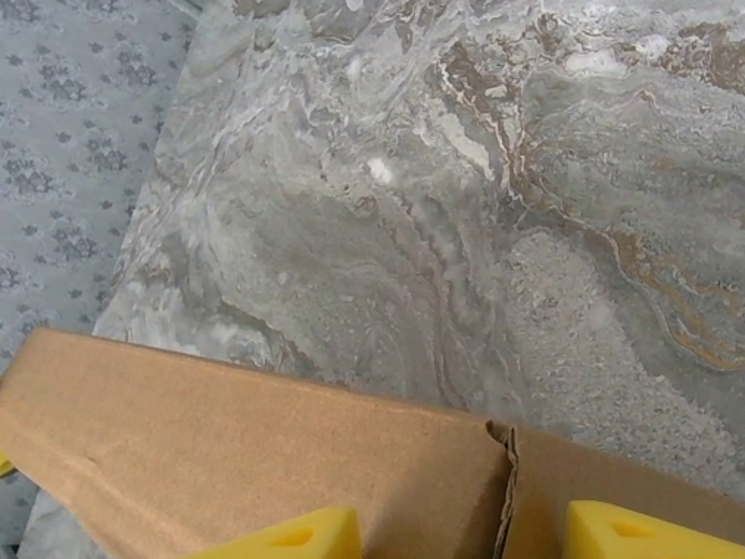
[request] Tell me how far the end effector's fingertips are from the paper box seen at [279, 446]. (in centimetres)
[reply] 4.9
